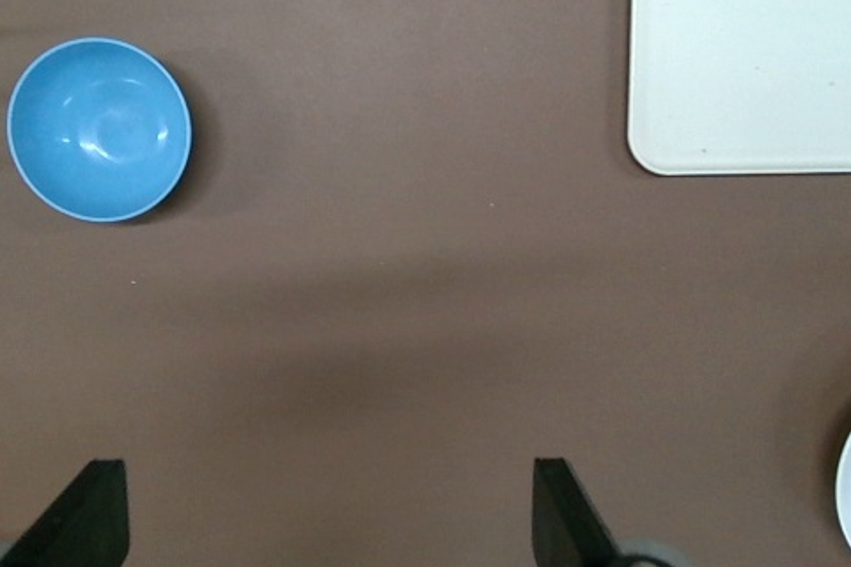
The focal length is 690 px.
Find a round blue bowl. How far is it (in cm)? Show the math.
Position in the image: (100, 133)
Endpoints: (7, 129), (190, 129)
Apparent size = 190 − 7 = 183 px
Physical size ≈ 13.2 cm
Distance from the camera = focal length × physical size / apparent size = 690 × 13.2 / 183 = 49.8 cm
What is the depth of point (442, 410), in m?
0.580
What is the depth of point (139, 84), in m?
0.526
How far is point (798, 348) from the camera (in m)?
0.579
